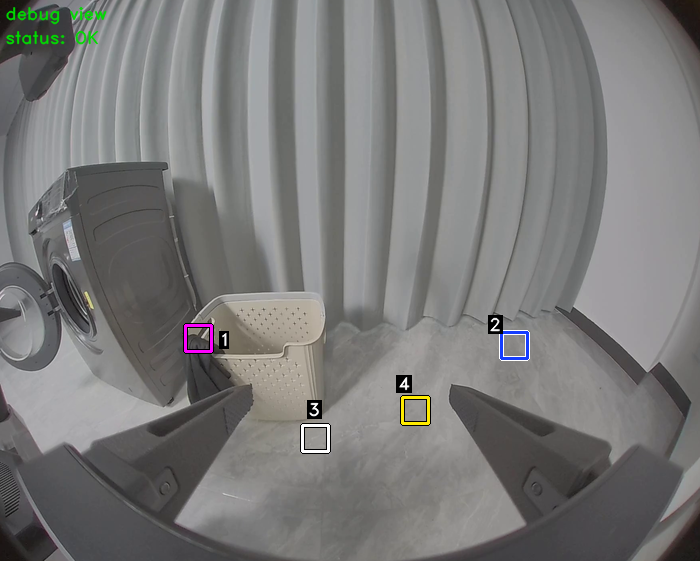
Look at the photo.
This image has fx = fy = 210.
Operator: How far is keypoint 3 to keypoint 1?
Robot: Best guess: 44.7 cm.
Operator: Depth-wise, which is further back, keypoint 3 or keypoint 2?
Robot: I'd go with keypoint 2.
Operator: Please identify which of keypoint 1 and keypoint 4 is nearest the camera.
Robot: I'd say keypoint 1.
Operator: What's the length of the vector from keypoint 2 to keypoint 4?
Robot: It comes to 68.1 cm.
